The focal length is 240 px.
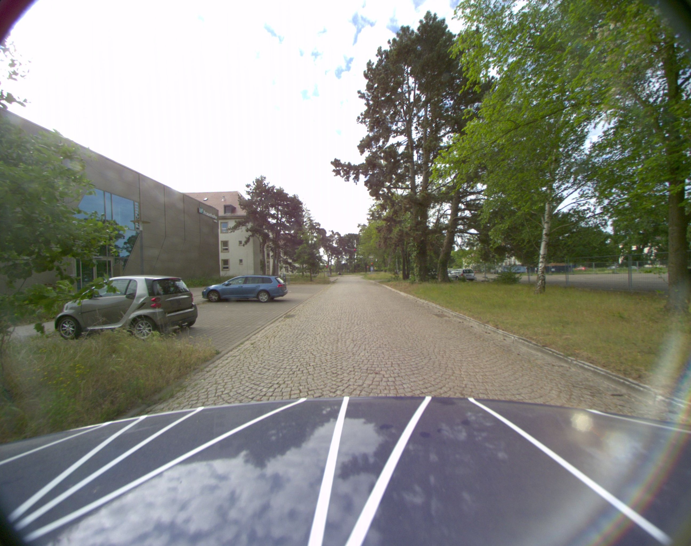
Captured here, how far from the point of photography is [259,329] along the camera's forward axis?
771 cm

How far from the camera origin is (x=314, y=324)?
26.1 ft

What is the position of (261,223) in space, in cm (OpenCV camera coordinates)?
(-1406, -857, 3982)

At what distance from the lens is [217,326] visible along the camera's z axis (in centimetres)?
807

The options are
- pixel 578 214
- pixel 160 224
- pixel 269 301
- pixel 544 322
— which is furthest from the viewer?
pixel 160 224

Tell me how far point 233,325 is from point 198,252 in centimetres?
2467

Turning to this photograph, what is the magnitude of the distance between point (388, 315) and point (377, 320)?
3.25 ft

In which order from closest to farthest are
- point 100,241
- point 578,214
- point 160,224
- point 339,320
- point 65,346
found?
point 100,241
point 65,346
point 339,320
point 578,214
point 160,224

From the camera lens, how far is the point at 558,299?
29.2 feet

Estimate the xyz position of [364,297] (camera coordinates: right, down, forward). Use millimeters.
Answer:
(1112, 1346, 15012)

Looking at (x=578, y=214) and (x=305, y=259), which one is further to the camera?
(x=305, y=259)

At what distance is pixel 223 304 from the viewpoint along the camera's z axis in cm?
1320

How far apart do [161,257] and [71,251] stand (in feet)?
78.1

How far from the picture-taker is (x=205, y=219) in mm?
29891

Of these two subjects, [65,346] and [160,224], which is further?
[160,224]

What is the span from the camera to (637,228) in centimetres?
799

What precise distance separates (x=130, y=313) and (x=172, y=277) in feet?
71.9

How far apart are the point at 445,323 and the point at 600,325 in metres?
3.52

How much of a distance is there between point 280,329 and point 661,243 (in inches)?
4985

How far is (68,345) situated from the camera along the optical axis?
5.68 metres

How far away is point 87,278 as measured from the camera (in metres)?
3.66

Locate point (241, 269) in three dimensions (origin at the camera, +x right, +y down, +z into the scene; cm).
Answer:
(-1946, -118, 4491)

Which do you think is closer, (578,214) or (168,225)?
(578,214)
